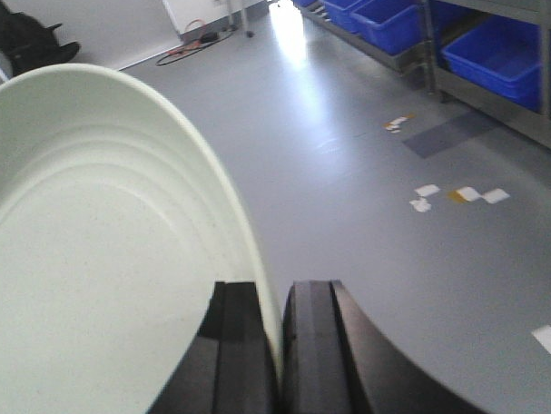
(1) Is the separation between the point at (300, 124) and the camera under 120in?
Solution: Yes.
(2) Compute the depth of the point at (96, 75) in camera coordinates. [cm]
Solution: 16.1cm.
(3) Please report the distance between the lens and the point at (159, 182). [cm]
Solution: 16.5cm.
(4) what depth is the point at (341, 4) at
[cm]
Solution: 261.5cm.
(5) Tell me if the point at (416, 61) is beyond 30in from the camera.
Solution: Yes.
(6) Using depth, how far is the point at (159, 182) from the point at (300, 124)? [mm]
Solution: 2194mm.
